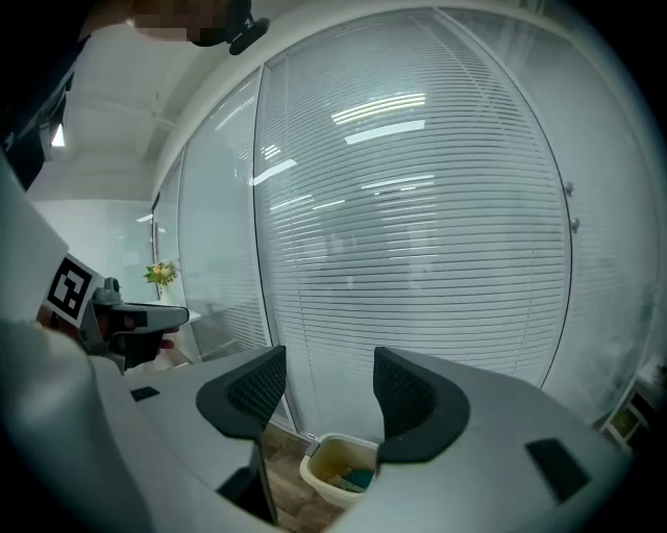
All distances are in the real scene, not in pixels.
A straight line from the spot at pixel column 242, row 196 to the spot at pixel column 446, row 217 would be 0.68 meters long.
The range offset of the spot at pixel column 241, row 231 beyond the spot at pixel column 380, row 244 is 0.20 meters.
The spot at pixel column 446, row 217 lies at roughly 0.30 meters from the camera.
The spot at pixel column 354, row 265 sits 0.40 meters from the camera.
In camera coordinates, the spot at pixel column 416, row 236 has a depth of 0.33 meters.
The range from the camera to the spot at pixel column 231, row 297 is 0.65 meters.
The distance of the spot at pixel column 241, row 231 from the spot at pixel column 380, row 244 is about 0.53 meters.
